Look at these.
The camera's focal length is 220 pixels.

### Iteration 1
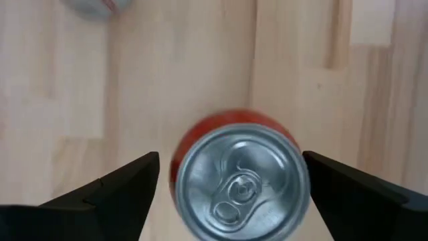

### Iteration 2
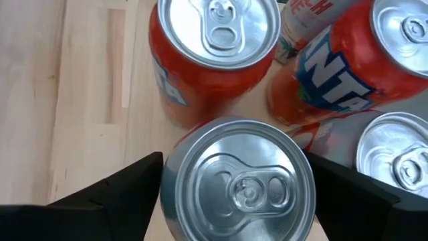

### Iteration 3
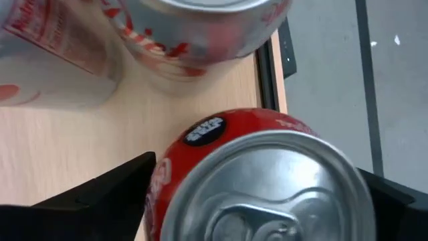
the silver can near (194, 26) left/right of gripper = left

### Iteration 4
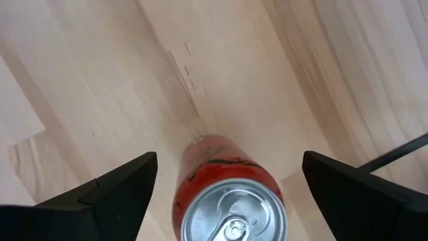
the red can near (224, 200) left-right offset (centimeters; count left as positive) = +0.5

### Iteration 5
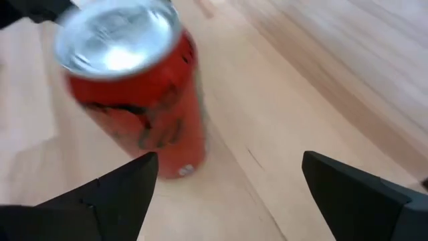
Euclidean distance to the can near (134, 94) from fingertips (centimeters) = 5.6

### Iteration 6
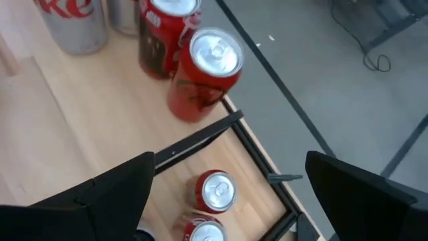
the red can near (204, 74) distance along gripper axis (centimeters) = 11.0
